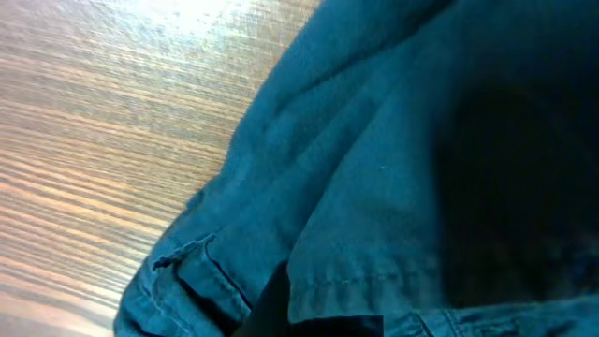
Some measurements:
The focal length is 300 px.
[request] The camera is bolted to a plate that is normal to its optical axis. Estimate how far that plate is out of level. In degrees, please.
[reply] 29 deg.
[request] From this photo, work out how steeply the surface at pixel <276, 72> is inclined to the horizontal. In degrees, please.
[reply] 0 deg.
